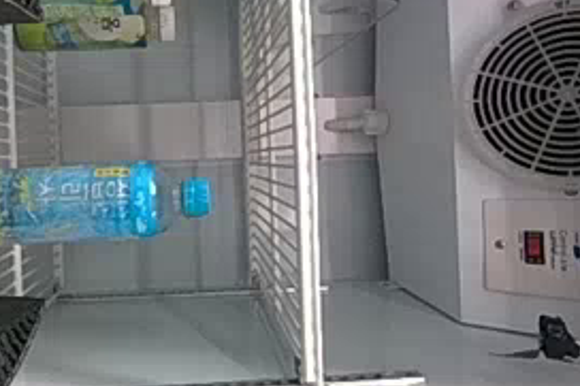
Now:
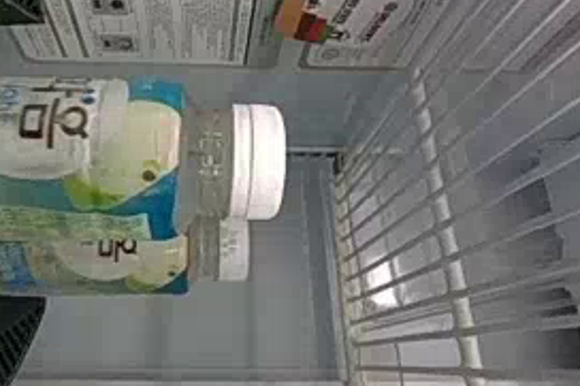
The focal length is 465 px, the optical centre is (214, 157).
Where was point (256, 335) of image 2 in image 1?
[194, 80]
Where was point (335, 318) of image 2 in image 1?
[240, 69]
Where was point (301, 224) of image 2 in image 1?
[222, 14]
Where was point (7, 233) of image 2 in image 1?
[71, 14]
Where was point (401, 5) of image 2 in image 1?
out of view
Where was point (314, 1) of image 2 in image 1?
out of view
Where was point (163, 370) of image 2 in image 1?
[142, 99]
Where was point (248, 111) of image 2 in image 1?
out of view
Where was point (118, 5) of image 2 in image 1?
out of view
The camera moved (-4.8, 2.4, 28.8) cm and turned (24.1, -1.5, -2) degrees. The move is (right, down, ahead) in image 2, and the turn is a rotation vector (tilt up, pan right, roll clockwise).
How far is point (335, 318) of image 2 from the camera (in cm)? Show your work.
In image 1: (240, 69)
Lens distortion: small
With the camera's turn undone = (240, 69) rotated by (-24.1, 1.5, 2) degrees = (252, 269)
Parallax in x = 252 - 335 = -83 px
Pixels from centre = 252 - 214 = 38 px
Depth = (focal length * move right - pixels from centre * move ahead) / parallax = (465 * (-4.8) - 38 * 28.8) / (-83) = (-2232 - 1094.4) / (-83) = -3326.4 / (-83) = 40.1 cm
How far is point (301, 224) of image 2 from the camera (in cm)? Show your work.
In image 1: (222, 14)
Lens distortion: small
With the camera's turn undone = (222, 14) rotated by (-24.1, 1.5, 2) degrees = (235, 215)
Parallax in x = 235 - 301 = -66 px
Pixels from centre = 235 - 214 = 21 px
Depth = (focal length * move right - pixels from centre * move ahead) / parallax = (465 * (-4.8) - 21 * 28.8) / (-66) = (-2232 - 604.8) / (-66) = -2836.8 / (-66) = 43.0 cm
